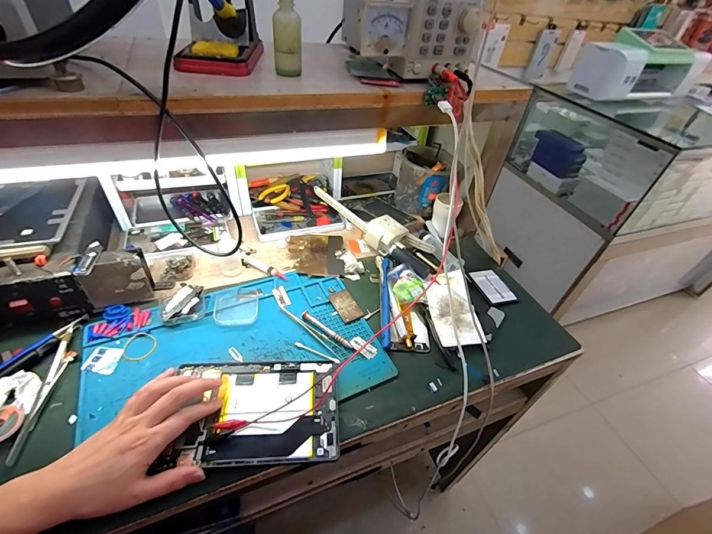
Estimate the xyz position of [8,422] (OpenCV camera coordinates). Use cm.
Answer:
(-38.2, 17.2, 37.2)

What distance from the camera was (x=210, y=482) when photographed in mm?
357

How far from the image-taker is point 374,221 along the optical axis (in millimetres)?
648

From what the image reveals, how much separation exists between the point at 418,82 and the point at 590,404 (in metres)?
1.401

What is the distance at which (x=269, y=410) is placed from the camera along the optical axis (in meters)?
0.414

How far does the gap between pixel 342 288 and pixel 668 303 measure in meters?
2.074

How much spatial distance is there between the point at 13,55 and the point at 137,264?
0.300m

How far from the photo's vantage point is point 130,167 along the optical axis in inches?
22.60

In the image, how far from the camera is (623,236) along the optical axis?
1.032 metres

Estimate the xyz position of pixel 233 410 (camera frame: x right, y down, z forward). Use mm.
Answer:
(-148, 174, 409)

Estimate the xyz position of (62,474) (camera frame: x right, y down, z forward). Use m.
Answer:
(-0.270, 0.191, 0.311)

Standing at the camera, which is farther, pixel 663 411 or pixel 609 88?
pixel 663 411

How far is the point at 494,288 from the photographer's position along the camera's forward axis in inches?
24.10

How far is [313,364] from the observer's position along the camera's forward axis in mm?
464

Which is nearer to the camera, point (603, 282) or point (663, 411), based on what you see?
point (663, 411)

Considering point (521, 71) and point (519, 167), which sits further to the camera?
point (521, 71)

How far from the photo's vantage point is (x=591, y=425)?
1.275 meters

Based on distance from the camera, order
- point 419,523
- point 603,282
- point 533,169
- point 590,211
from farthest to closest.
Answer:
1. point 603,282
2. point 533,169
3. point 590,211
4. point 419,523

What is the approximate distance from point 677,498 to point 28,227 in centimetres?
177.6

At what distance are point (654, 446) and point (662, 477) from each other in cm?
11.1

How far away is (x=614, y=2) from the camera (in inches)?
62.36

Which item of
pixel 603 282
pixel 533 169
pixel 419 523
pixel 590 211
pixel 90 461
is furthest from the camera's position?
pixel 603 282

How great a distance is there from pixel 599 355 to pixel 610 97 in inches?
40.84
